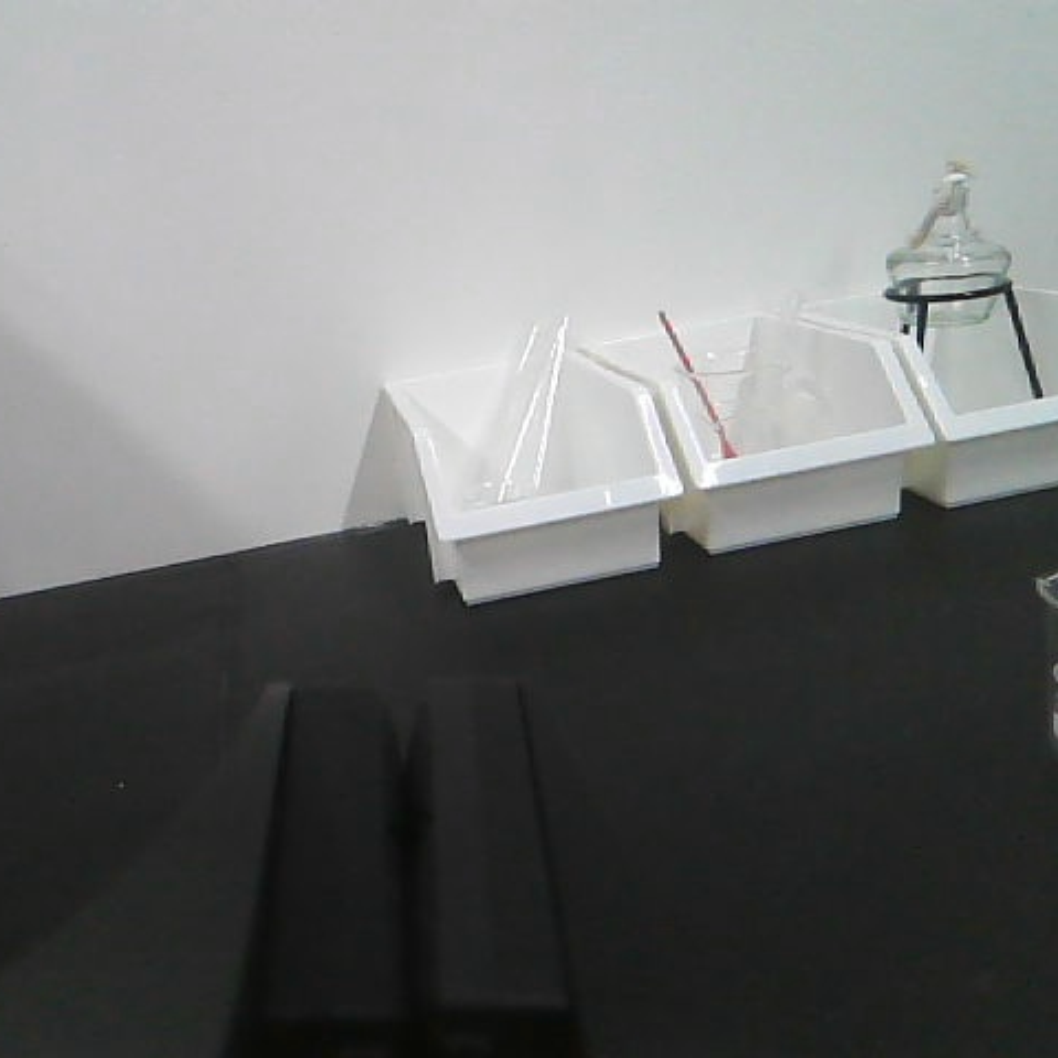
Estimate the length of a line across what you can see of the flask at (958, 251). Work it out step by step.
Actual size: about 6.4 cm
Edge pixels: (920, 227), (1003, 281)
Size in the image = sqrt((1003 - 920)^2 + (281 - 227)^2) = 99 px
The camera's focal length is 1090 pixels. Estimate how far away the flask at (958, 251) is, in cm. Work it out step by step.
Distance from the camera = focal length * actual size / size in the image = 1090 * 6.4 / 99 = 70.5 cm
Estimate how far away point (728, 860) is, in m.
0.411
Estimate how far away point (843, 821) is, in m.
0.424
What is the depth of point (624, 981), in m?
0.074
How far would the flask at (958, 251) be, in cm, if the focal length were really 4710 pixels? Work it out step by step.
Distance from the camera = focal length * actual size / size in the image = 4710 * 6.4 / 99 = 304.5 cm
